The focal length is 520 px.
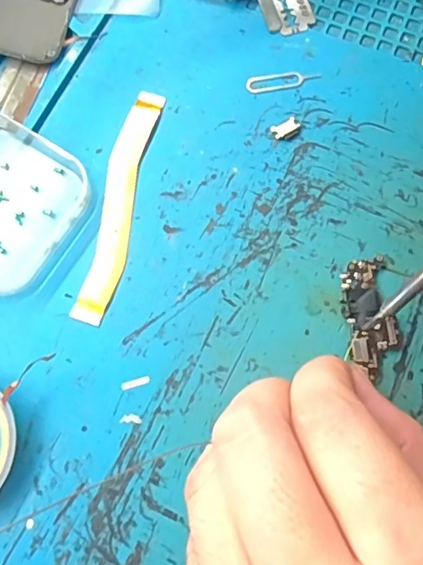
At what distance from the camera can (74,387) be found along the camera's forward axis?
198 mm

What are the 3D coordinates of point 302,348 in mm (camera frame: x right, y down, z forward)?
(34, 24, 198)

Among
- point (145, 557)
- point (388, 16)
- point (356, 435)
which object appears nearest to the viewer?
point (356, 435)

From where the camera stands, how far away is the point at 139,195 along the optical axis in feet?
0.704

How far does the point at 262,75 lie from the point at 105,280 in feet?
0.372

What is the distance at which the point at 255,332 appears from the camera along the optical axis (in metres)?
0.200

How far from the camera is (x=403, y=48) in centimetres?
22.4

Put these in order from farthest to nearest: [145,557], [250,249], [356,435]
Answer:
[250,249] → [145,557] → [356,435]

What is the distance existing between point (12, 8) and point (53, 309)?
5.61 inches

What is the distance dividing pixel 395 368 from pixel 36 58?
0.201 m

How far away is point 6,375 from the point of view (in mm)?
199

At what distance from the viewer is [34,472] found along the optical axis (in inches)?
7.57

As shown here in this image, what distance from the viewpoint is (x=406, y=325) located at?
197mm

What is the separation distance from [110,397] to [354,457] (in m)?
0.098

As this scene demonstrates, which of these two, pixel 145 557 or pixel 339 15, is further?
pixel 339 15

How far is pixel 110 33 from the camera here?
0.765 ft

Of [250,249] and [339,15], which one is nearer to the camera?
[250,249]

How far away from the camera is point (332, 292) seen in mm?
202

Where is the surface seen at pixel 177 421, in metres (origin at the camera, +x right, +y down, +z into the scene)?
(-0.012, 0.049, 0.194)

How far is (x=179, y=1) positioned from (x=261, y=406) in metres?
0.193

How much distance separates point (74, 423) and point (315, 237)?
114mm

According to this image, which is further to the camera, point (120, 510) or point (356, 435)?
point (120, 510)

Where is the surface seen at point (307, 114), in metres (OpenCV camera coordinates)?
(0.042, -0.073, 0.218)
